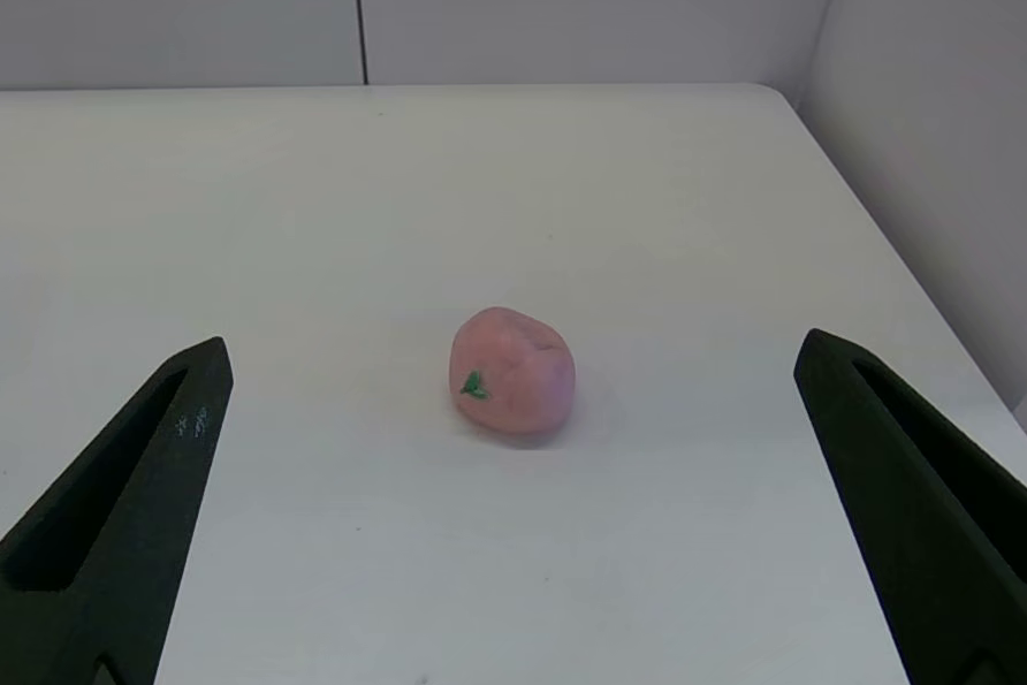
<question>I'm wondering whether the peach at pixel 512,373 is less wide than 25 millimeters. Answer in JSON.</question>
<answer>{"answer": false}</answer>
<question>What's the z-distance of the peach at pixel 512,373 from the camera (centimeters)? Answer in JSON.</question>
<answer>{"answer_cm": 31.5}</answer>
